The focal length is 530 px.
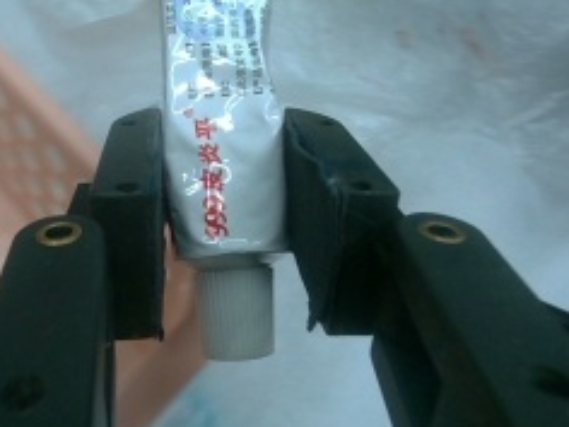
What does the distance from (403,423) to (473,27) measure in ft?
1.068

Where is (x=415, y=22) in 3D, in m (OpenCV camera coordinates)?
(0.078, -0.116, 0.331)

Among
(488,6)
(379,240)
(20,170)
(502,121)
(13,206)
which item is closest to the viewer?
(379,240)

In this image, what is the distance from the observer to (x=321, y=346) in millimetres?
215

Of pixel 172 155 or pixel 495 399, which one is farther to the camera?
pixel 172 155

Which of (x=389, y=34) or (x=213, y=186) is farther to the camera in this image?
(x=389, y=34)

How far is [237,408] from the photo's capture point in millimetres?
194

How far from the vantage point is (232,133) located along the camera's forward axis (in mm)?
85

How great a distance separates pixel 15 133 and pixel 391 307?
5.40 inches

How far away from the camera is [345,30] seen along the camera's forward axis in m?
0.311

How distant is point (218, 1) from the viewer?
88 mm

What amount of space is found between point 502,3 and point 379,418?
285mm

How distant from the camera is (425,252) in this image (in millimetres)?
65

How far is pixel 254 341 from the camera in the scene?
9.0 centimetres

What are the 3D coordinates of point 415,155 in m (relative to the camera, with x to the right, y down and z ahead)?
(0.065, -0.030, 0.277)

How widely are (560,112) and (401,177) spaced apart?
4.67 inches

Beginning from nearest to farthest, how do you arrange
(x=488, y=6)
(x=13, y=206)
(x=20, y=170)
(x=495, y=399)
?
(x=495, y=399) → (x=20, y=170) → (x=13, y=206) → (x=488, y=6)

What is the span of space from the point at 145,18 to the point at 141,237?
0.786ft

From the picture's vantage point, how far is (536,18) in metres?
0.363

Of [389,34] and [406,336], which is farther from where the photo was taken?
[389,34]

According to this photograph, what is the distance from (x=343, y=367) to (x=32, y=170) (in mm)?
139

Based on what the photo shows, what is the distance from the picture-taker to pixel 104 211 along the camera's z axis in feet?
0.215

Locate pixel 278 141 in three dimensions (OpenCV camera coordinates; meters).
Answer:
(-0.001, -0.012, 0.088)
